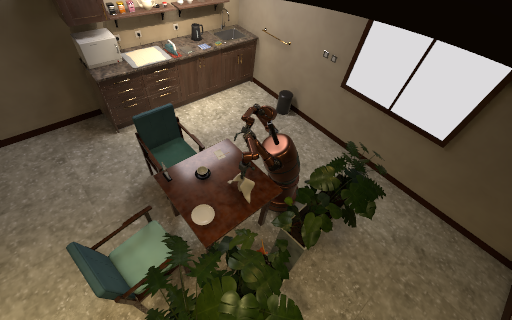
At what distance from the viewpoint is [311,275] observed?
8.542 ft

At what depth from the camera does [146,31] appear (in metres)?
3.55

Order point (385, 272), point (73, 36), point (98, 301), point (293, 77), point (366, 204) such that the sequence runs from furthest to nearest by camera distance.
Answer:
point (293, 77) → point (73, 36) → point (385, 272) → point (98, 301) → point (366, 204)

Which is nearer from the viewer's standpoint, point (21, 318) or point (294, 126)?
point (21, 318)

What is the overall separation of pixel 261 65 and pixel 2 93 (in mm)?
3710

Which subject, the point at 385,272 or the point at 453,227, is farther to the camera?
the point at 453,227

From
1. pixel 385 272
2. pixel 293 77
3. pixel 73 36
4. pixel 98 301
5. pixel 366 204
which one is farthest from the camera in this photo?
pixel 293 77

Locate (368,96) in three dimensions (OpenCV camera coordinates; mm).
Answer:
(1522, -859, 3261)

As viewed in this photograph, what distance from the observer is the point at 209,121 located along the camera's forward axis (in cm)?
403.2

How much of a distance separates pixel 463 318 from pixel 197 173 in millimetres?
3114

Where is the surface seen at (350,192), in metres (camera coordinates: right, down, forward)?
(0.785, 0.270, 2.003)

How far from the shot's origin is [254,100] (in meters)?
4.55

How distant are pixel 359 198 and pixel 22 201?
3.65 metres

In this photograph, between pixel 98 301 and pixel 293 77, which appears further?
pixel 293 77

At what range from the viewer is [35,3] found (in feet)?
8.61

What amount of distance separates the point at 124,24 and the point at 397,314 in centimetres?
479.8

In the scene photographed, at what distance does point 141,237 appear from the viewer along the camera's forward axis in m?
2.19

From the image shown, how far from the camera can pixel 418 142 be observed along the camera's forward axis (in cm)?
304.9

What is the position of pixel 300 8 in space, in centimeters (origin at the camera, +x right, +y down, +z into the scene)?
(63.5, -216.1, 343.7)

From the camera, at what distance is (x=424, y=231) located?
311.2 cm

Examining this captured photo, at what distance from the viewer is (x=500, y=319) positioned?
99.39 inches

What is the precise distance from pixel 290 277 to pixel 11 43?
158.27 inches

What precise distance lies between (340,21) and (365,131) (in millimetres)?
1525
